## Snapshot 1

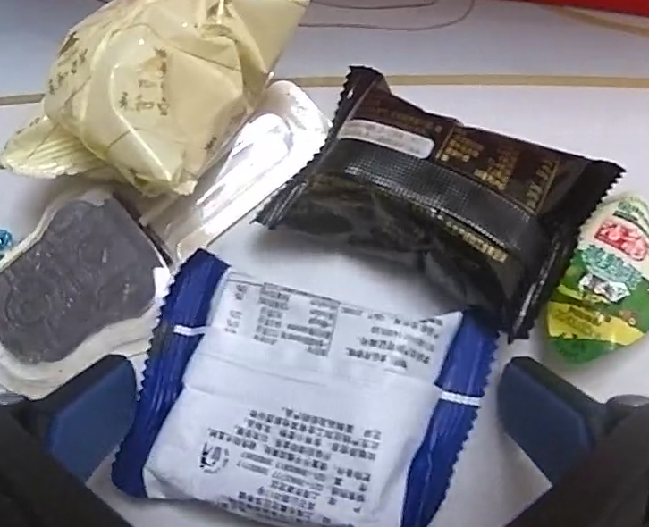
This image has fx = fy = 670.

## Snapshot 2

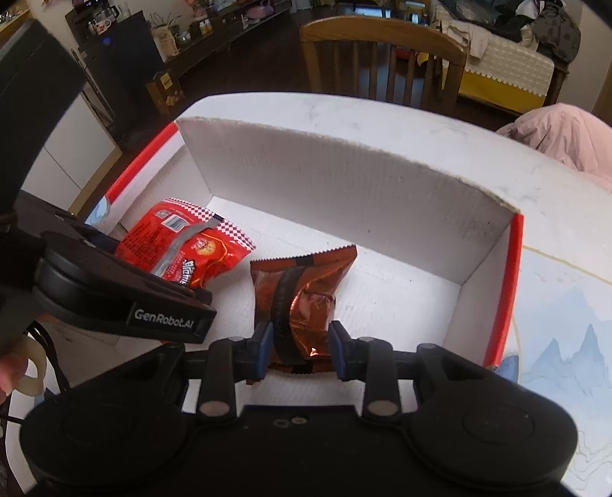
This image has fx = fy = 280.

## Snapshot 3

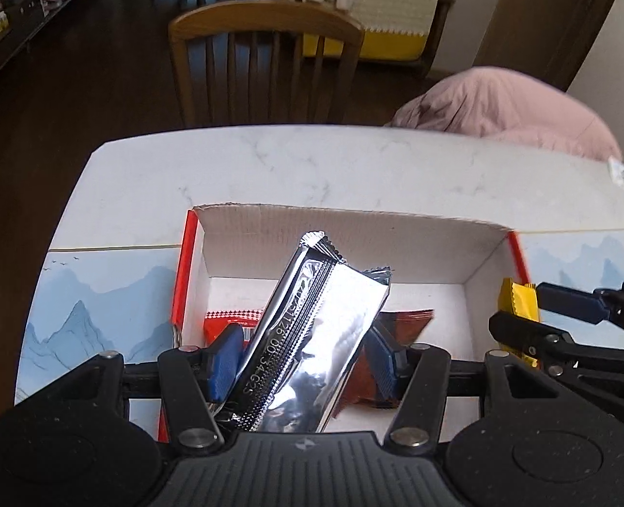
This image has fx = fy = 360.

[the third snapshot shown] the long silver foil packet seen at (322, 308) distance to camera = 5.7 inches
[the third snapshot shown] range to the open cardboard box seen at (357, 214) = 11.0 inches
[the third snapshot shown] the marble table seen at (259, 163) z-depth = 17.2 inches
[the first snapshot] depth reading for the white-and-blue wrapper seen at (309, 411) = 5.9 inches
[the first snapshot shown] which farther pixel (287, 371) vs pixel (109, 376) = Pixel (287, 371)
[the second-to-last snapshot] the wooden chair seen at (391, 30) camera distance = 21.0 inches
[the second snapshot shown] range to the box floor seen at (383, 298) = 9.0 inches
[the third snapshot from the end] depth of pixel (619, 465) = 3.0 inches
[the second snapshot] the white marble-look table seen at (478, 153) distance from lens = 11.6 inches
